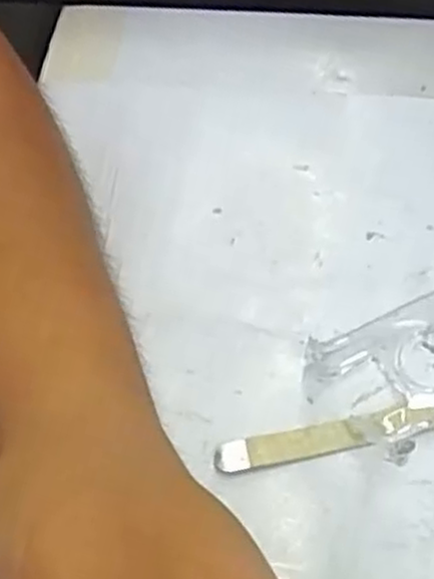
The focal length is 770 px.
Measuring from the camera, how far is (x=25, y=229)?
224 millimetres

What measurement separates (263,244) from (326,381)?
6.3 cm

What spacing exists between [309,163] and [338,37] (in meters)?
0.081

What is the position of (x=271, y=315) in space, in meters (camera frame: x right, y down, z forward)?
(0.020, 0.010, 0.280)

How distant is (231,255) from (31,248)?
0.318ft

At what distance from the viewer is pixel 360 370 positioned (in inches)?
10.47

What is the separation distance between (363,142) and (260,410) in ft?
0.418

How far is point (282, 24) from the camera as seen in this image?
0.375m

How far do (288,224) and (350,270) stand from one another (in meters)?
0.031

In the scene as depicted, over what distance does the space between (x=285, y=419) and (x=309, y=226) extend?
8.4 cm

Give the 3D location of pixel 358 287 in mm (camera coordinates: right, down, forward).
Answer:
(53, 0, 288)

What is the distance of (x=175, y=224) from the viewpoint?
30.7 cm

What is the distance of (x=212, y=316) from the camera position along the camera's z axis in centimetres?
27.9

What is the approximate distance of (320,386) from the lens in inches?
10.36

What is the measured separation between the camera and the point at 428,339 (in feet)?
0.892

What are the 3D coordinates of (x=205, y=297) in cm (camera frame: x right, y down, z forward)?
(-0.4, 0.4, 28.4)

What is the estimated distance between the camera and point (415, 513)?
238 millimetres

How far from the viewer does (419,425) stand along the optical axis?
25.4 cm
